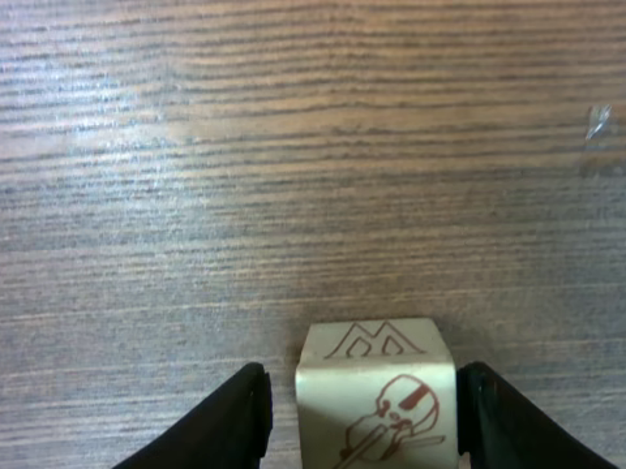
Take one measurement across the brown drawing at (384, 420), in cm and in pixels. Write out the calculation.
Real size: about 1.8 cm
Edge pixels: (346, 432), (438, 403)
Size in pixels = sqrt((438 - 346)^2 + (432 - 403)^2) = 96 px
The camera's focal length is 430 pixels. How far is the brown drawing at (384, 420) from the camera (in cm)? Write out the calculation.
Distance = focal length * real size / size in pixels = 430 * 1.8 / 96 = 8.1 cm
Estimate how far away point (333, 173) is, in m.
0.106
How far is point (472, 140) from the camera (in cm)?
10.5
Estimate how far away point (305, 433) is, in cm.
8.1
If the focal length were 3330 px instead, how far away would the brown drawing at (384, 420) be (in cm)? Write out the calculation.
Distance = focal length * real size / size in pixels = 3330 * 1.8 / 96 = 62.4 cm
